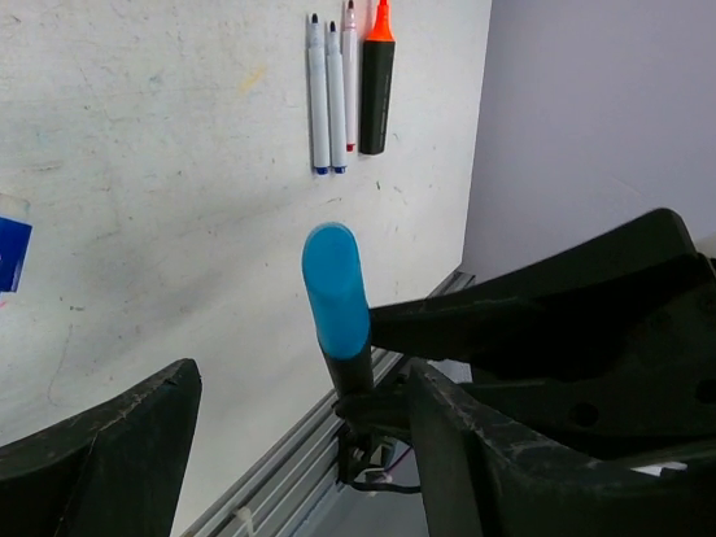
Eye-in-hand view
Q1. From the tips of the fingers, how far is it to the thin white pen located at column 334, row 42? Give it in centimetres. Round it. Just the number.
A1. 23

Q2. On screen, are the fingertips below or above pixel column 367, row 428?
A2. above

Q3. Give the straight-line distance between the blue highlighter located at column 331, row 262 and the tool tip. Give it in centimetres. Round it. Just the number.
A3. 4

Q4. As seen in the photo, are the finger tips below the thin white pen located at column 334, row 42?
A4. yes

